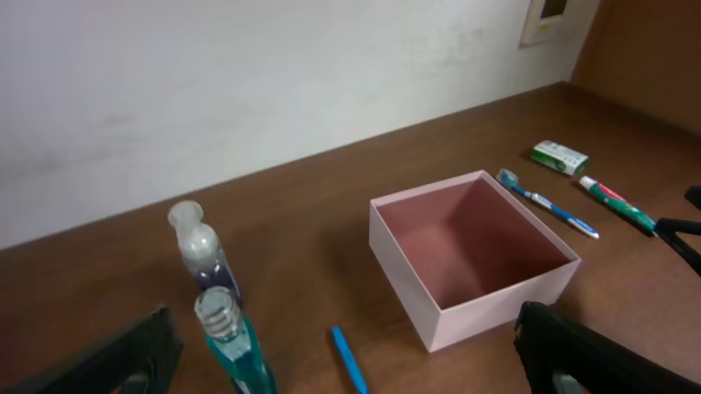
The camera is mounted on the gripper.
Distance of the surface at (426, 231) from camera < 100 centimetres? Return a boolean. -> True
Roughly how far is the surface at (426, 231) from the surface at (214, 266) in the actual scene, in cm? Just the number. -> 32.6
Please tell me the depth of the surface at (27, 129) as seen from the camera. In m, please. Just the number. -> 0.503
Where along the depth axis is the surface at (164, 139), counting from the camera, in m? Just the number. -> 0.599
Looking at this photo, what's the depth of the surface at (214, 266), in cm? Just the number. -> 41.6
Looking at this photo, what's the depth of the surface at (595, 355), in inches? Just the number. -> 2.6
